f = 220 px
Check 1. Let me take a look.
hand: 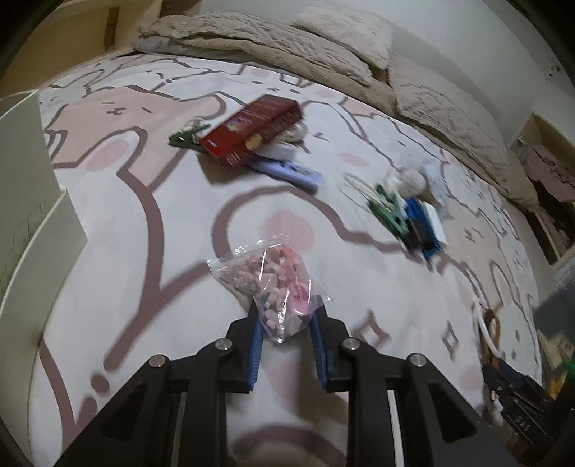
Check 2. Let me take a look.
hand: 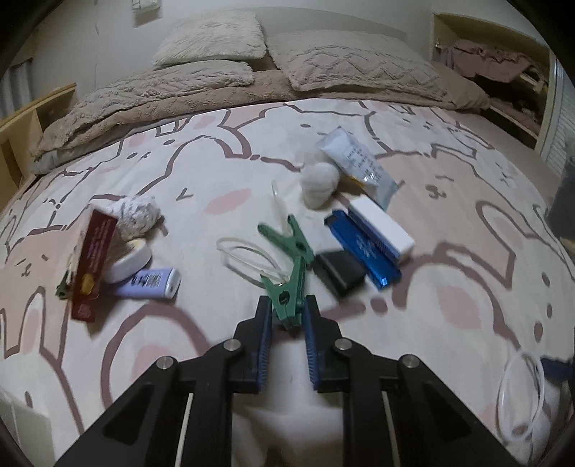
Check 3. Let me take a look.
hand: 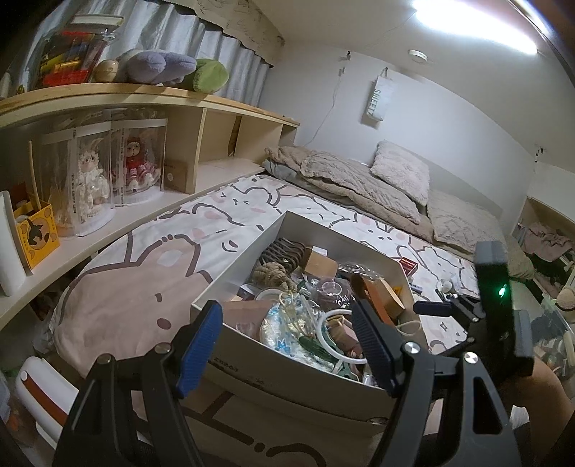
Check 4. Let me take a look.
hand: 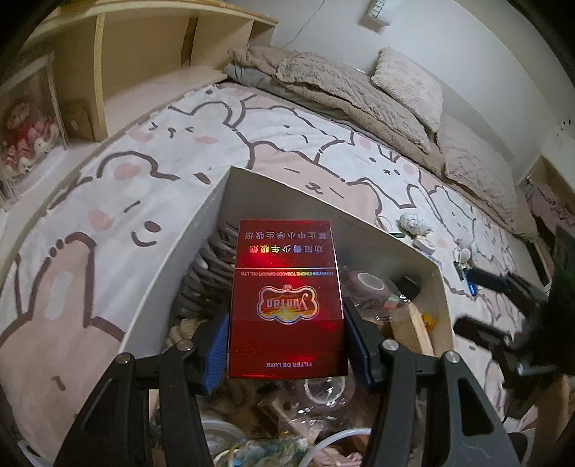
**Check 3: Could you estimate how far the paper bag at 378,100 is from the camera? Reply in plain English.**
The depth is 102.6 cm.

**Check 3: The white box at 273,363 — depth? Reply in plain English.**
About 16.3 cm.

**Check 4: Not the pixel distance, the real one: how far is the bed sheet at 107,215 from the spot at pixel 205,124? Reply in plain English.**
Around 30.7 cm, point to point.

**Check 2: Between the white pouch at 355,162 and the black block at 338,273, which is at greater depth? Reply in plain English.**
I'd go with the white pouch.

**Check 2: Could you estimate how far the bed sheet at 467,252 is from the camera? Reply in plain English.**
Around 15.8 cm.

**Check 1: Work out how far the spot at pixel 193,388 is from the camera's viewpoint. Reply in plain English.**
It's roughly 5.4 cm from the lens.

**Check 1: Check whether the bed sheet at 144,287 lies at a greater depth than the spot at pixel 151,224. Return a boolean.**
False

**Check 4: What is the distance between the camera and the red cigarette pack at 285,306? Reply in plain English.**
Depth: 10.3 cm.

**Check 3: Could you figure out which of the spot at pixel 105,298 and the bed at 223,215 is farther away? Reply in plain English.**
That would be the bed at 223,215.

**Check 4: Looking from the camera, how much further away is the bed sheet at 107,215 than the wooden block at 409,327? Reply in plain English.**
Around 3.7 cm deeper.

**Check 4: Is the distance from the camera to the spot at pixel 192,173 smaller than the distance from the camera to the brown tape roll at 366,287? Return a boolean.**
False

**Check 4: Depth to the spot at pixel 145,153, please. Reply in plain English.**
29.5 cm or so.

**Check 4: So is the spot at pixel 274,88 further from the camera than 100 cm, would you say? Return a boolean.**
False

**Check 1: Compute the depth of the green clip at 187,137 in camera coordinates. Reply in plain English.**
I'd say 19.4 cm.

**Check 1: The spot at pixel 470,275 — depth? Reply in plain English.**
Roughly 21.2 cm from the viewpoint.

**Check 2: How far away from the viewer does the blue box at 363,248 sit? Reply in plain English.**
It's roughly 15.8 cm from the lens.

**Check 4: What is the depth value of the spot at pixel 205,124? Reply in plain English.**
It's 41.0 cm away.

